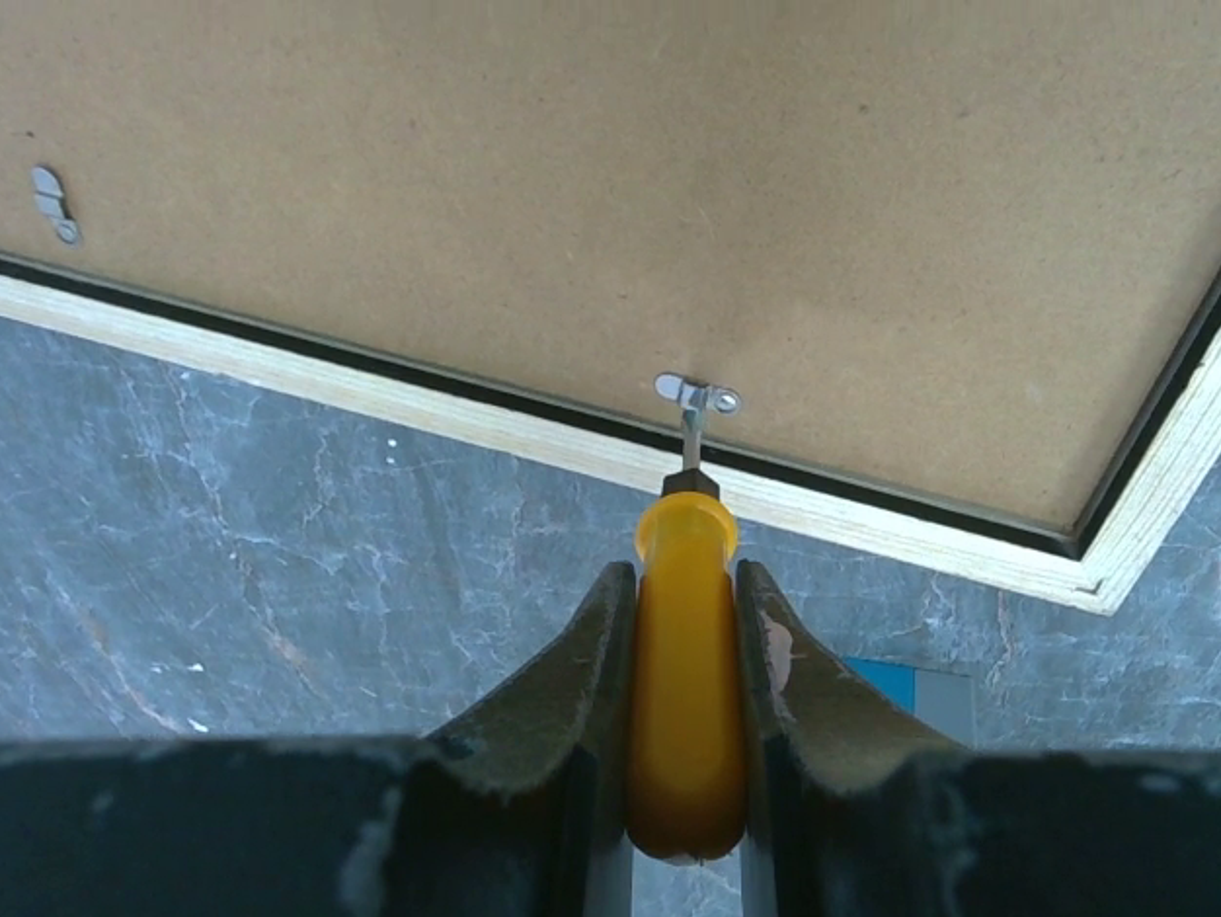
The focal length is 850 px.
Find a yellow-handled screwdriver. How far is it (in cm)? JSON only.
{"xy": [683, 795], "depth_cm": 9.7}
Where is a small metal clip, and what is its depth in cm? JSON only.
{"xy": [45, 184], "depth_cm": 22.6}
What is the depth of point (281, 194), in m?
0.214
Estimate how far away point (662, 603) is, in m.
0.129
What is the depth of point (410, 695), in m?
0.347
